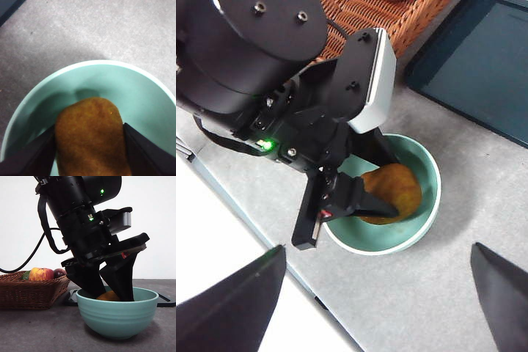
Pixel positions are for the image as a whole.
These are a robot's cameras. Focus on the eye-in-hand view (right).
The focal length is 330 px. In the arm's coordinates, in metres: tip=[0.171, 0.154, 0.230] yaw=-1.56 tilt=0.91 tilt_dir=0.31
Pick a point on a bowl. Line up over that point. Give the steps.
Bowl: pixel (427, 213)
Where the gripper would land: (460, 310)
Offset right in the image ≈ -0.018 m
Offset up in the image ≈ 0.082 m
Image right, in the arm's axes = (cos(yaw), sin(yaw)) = (cos(-1.56), sin(-1.56)) = (0.011, -1.000)
Image up, in the arm's axes = (-sin(yaw), cos(yaw)) = (1.000, 0.011)
Move = offset right × image right + offset up × image up = -0.018 × (0.011, -1.000) + 0.082 × (1.000, 0.011) = (0.082, 0.019) m
New position = tip + move = (0.171, 0.154) + (0.082, 0.019) = (0.253, 0.173) m
Distance to move = √(0.082² + 0.019²) = 0.084 m
Lined up before moving (within 0.02 m)? 0.084 ≥ 0.02, so no
